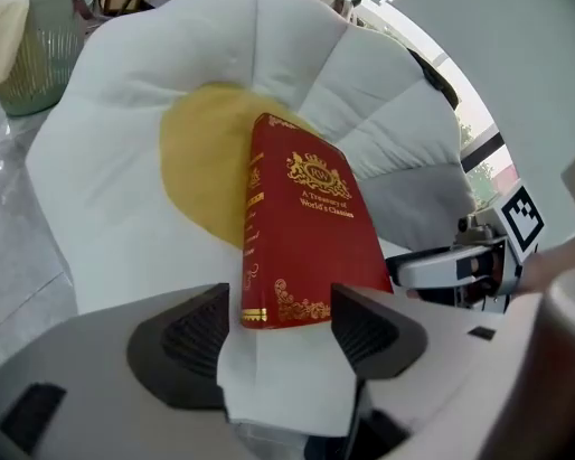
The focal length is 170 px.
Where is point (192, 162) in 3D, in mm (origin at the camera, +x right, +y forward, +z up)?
(-112, 172, 77)

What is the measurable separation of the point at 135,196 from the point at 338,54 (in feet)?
1.672

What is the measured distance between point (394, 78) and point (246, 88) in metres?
0.365

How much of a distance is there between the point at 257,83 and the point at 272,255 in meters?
0.381

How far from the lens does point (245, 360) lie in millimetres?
137

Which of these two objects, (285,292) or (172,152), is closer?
(285,292)

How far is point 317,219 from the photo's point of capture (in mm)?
179

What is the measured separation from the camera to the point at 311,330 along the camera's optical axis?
18.4 cm

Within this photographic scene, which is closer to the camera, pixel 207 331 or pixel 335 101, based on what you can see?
pixel 207 331

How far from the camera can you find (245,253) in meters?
0.148

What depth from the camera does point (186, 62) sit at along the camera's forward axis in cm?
15.9

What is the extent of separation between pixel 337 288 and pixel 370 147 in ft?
1.315

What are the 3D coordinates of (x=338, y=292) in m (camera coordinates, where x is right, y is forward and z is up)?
(0.027, 0.086, -0.033)

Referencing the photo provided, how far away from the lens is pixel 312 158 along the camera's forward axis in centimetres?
22.5

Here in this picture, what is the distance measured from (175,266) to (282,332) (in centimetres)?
12.4

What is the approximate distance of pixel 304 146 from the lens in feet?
0.751

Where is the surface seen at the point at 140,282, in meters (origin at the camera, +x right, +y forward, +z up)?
(-0.125, 0.116, -0.049)

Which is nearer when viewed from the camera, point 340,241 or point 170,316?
point 170,316

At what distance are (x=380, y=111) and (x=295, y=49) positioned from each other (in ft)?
0.831

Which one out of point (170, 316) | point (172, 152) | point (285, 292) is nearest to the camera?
point (170, 316)

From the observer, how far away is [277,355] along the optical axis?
15.4 centimetres

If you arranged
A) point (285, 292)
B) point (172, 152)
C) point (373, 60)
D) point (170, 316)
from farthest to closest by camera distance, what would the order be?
point (373, 60) → point (172, 152) → point (285, 292) → point (170, 316)

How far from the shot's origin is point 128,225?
0.124m
